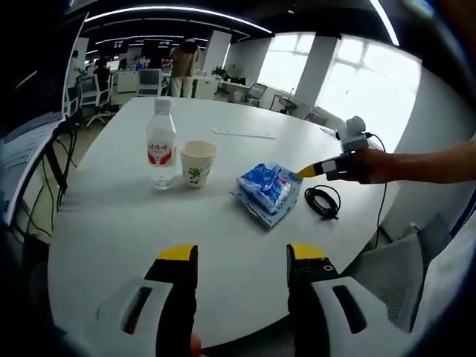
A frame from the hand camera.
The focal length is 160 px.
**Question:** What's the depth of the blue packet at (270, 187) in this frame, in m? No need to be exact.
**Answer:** 0.34m

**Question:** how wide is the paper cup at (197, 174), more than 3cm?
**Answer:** yes

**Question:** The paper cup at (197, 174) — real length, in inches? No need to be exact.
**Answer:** 4in

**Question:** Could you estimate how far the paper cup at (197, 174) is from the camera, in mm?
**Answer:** 292mm

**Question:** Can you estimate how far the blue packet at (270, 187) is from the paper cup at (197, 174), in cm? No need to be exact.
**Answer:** 15cm

